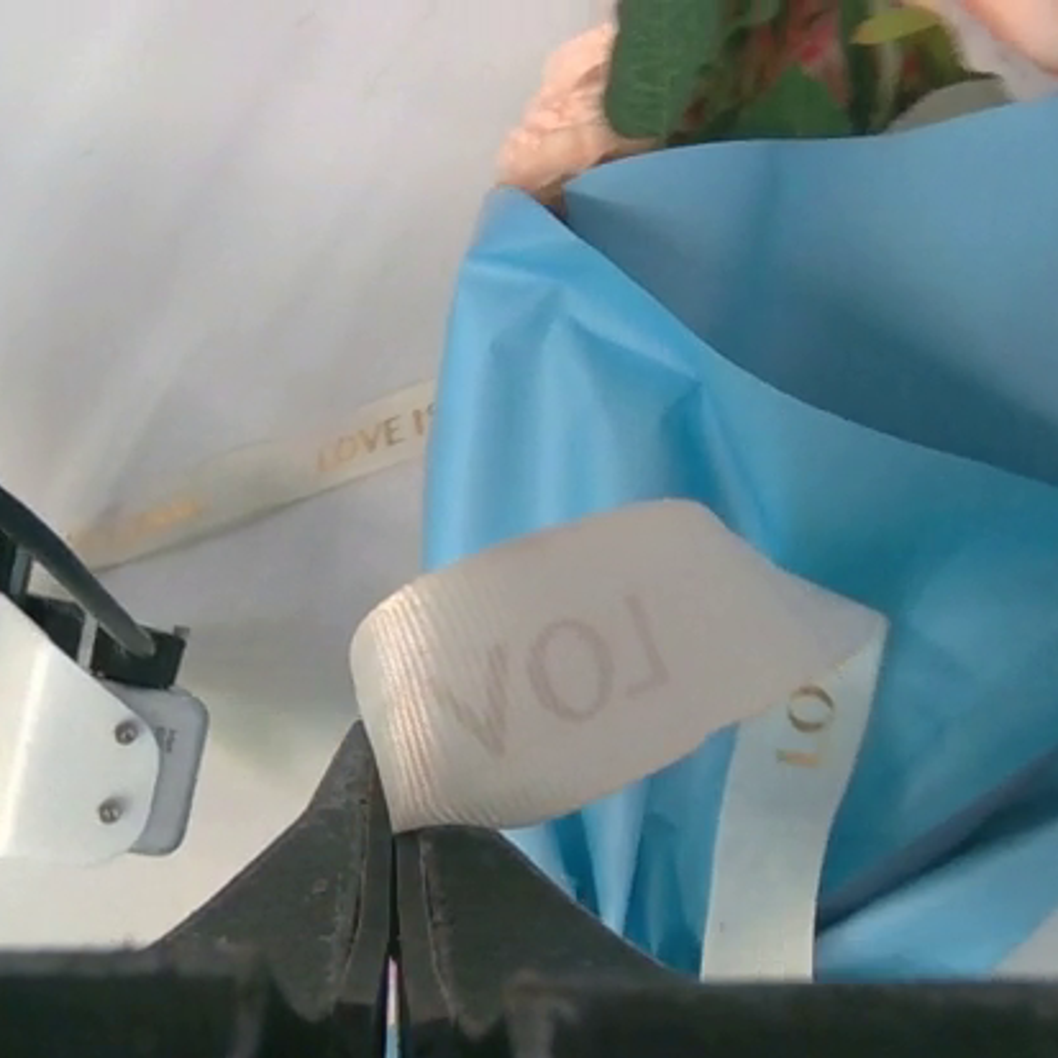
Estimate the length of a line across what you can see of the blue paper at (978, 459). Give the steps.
True span ≈ 15.3 cm
Edge pixels: (923, 132), (1053, 905)
Apparent span = √((1053 - 923)² + (905 - 132)²) = 784 px
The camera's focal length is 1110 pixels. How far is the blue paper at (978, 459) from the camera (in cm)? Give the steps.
Distance = focal length × true span / apparent span = 1110 × 15.3 / 784 = 21.7 cm
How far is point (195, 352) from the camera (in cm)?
42.9
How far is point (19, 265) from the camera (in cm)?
50.2
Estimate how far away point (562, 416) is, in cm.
22.3
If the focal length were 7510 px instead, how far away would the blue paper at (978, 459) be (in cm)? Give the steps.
Distance = focal length × true span / apparent span = 7510 × 15.3 / 784 = 146.6 cm
